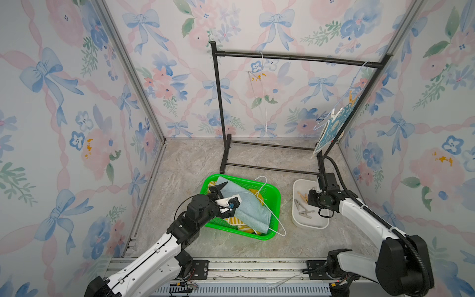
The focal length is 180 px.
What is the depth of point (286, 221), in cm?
89.2
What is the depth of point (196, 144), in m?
1.21
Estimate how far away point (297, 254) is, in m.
0.80
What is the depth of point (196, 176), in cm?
105.4
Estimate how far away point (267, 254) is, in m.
0.80
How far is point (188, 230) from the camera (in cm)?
59.4
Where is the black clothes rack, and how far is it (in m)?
(321, 172), 1.055 m
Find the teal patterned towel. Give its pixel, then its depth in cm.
(332, 126), 84.0 cm
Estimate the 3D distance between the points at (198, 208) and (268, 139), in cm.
80.6
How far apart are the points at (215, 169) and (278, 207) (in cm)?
43.6
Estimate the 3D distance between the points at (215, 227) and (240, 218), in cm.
11.8
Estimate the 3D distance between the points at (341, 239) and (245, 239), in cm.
43.6
